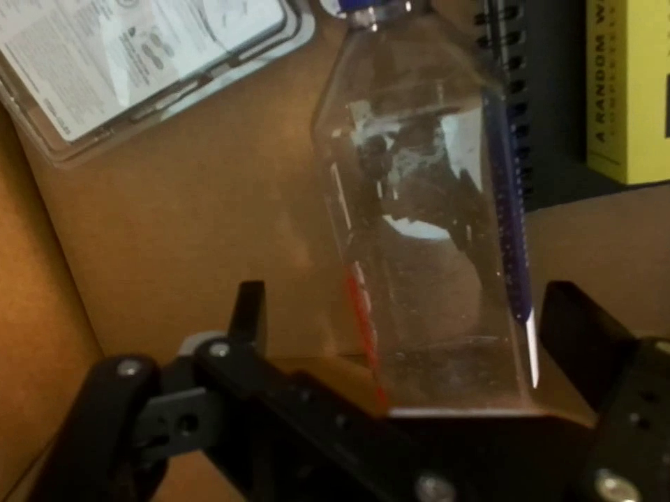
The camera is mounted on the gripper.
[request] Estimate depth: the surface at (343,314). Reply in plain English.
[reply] The surface at (343,314) appears at a camera distance of 25 cm.
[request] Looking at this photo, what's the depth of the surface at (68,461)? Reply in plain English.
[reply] The distance from the camera to the surface at (68,461) is 8 cm.
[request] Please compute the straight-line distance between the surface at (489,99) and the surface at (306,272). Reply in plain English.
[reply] The surface at (306,272) lies at a distance from the surface at (489,99) of about 12 cm.
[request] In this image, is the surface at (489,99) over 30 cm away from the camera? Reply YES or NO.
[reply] NO.
